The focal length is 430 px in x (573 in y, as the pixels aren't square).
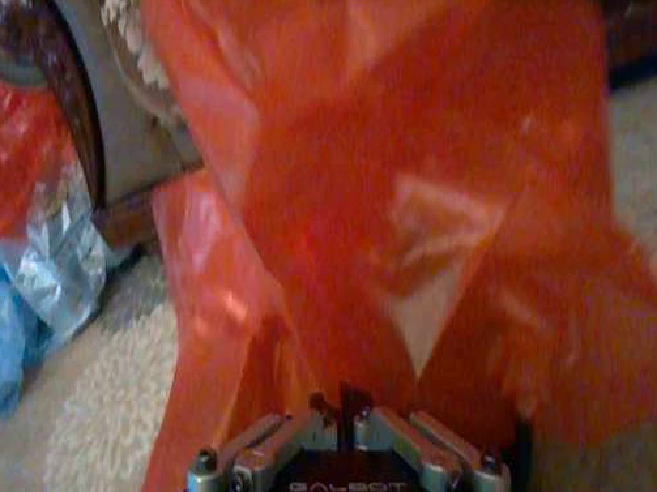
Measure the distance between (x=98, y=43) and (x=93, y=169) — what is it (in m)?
0.209

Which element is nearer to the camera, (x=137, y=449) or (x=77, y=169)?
(x=137, y=449)

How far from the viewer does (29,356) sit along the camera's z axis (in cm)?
92.6

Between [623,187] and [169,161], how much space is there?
0.740m

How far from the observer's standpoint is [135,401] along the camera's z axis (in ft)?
2.426

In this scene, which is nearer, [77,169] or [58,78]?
[58,78]

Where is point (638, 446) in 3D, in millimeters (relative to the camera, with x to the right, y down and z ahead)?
(292, 143, 406)

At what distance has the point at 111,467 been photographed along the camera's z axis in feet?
2.185

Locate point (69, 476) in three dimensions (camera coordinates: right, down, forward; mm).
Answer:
(-441, 295, 691)

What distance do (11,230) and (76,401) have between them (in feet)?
1.163

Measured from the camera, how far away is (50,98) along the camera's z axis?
88.6cm

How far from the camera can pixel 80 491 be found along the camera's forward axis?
0.663 metres

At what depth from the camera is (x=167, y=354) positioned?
0.777 meters

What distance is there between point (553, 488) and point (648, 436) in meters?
0.094

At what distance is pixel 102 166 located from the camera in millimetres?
833

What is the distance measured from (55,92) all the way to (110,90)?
0.107m

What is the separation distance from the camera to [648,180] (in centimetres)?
57.1

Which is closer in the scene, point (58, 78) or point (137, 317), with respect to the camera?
point (58, 78)

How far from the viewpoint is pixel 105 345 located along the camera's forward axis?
2.918ft

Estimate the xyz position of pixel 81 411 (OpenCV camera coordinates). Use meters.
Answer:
(-0.476, 0.239, 0.786)

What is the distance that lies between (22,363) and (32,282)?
0.136 metres
